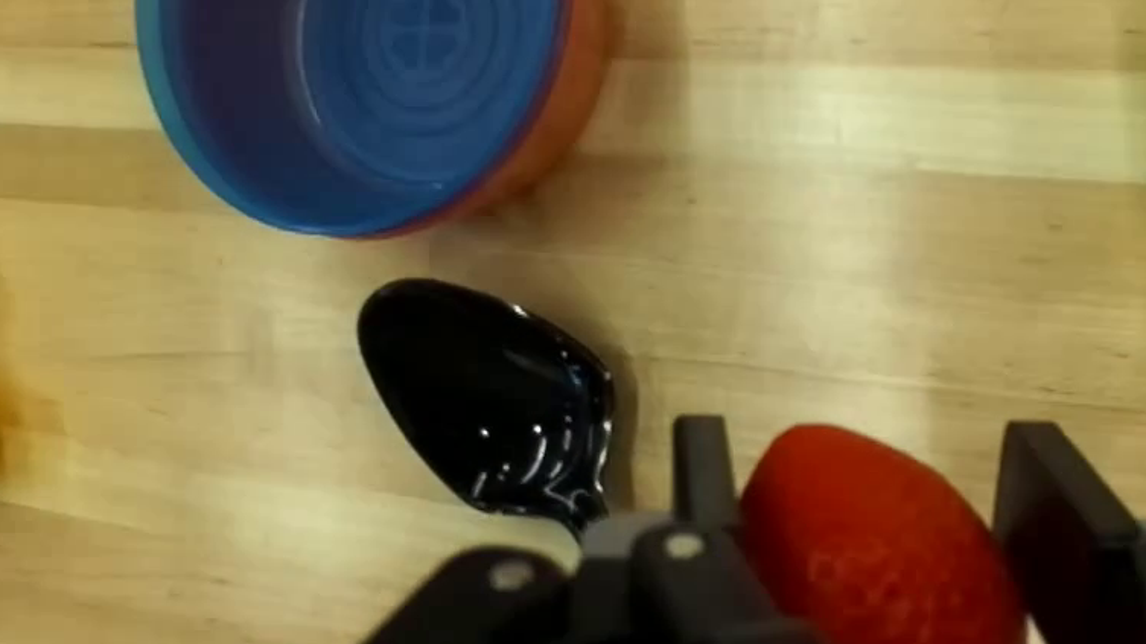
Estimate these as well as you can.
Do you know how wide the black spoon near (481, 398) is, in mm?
About 67 millimetres across.
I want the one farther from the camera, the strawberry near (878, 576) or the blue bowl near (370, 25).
The blue bowl sits farther back.
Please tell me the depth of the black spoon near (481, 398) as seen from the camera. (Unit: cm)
Estimated at 29.9 centimetres.
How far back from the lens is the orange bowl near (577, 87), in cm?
Maybe 28.6 centimetres.
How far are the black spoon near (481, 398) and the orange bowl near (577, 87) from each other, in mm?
Just about 85 millimetres.
